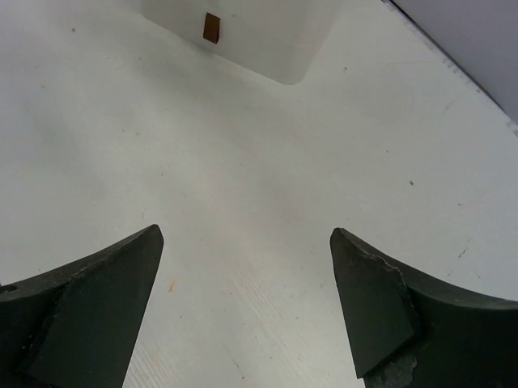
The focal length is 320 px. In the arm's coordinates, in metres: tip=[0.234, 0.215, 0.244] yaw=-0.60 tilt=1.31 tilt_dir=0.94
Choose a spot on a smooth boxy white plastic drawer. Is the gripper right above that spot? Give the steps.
Smooth boxy white plastic drawer: at (272, 36)
Spot straight below the gripper: (225, 294)
Error right in the picture ≈ 0.040 m
Error up in the picture ≈ 0.311 m
Picture right, in the arm's axes = (cos(yaw), sin(yaw)) = (cos(-0.60), sin(-0.60)) = (0.825, -0.565)
Picture up, in the arm's axes = (-sin(yaw), cos(yaw)) = (0.565, 0.825)
Move = error right × picture right + error up × picture up = 0.040 × (0.825, -0.565) + 0.311 × (0.565, 0.825) = (0.209, 0.234) m
Target = tip + move = (0.234, 0.215) + (0.209, 0.234) = (0.443, 0.449) m
Distance to move = √(0.209² + 0.234²) = 0.314 m
Lined up (within 0.02 m)? 0.314 ≥ 0.02, so no
